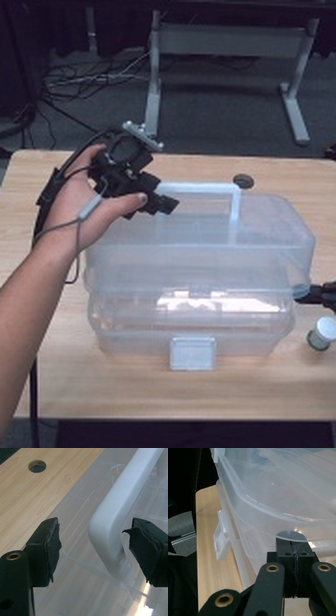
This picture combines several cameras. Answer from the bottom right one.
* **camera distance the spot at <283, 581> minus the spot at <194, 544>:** -1385 millimetres
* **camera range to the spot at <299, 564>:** 75 millimetres
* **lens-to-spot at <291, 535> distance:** 93 millimetres
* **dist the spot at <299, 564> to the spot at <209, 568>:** 267 millimetres
